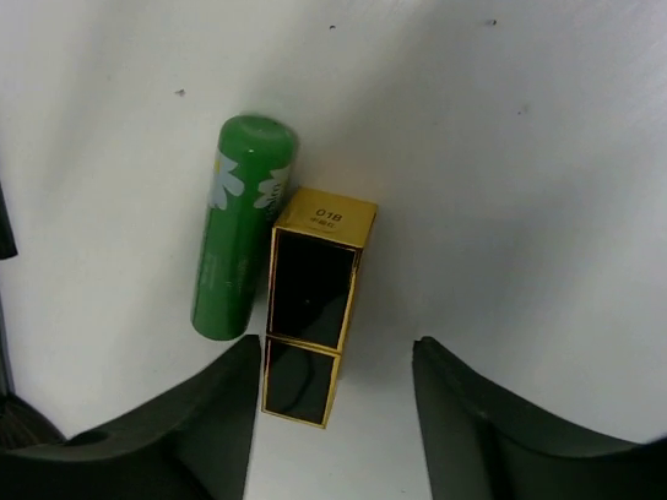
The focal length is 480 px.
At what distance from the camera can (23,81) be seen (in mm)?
136

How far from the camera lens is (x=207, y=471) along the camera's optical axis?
3.21 inches

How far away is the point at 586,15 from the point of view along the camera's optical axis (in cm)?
9.8

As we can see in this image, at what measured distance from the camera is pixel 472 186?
0.12 metres

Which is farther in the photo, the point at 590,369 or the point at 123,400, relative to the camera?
the point at 123,400

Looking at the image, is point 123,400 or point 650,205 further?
point 123,400

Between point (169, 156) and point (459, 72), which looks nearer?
point (459, 72)

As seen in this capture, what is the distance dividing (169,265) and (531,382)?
12.6cm

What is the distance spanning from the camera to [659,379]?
0.14 m

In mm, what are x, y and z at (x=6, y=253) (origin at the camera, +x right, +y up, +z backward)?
(-117, -1, -174)

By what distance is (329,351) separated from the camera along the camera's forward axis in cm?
13.6

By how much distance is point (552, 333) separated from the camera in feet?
0.47

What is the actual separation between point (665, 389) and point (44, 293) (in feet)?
0.72

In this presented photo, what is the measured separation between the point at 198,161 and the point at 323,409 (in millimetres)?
84

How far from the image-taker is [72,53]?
0.422ft

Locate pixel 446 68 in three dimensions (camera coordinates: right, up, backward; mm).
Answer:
(26, 41, -110)

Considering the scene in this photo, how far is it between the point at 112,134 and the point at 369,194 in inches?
2.96

